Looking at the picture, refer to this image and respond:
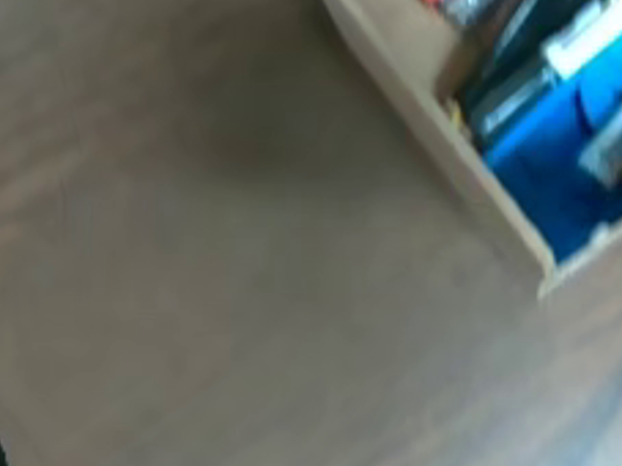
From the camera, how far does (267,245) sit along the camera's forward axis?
1.205ft

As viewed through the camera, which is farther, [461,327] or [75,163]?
[75,163]

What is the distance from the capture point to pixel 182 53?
0.389m

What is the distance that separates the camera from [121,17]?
398mm

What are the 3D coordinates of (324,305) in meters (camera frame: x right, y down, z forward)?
(0.006, 0.028, 0.359)

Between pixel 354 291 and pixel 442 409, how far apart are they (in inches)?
2.24

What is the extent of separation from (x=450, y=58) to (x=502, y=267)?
88 millimetres

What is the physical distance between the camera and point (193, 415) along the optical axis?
36.3 cm

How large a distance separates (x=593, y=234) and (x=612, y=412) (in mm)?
68

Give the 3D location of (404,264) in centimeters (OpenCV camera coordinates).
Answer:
(3.8, 1.2, 35.4)

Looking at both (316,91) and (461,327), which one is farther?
(316,91)

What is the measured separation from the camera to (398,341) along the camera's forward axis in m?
0.350

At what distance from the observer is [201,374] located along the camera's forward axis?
365 millimetres

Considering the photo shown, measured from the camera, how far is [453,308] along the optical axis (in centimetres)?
34.8

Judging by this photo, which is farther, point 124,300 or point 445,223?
point 124,300

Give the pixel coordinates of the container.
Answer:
[401, 80]

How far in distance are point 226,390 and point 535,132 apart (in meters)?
0.157

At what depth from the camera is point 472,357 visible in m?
0.343
